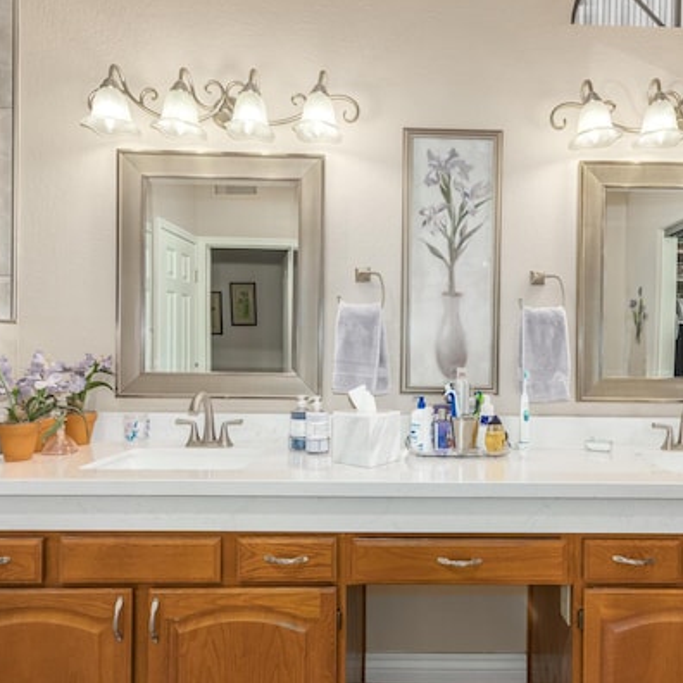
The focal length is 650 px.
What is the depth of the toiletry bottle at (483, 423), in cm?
192.4
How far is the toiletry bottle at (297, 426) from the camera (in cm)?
195.8
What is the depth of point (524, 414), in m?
2.052
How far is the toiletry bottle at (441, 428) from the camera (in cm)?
193.2
